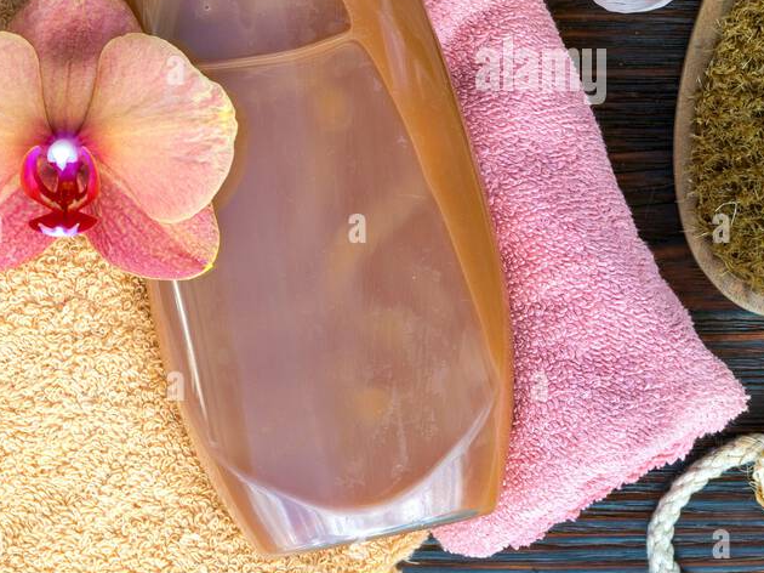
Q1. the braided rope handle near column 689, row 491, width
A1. 0.7cm

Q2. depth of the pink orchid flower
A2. 34.5cm

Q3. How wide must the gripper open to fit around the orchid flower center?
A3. 1.7cm

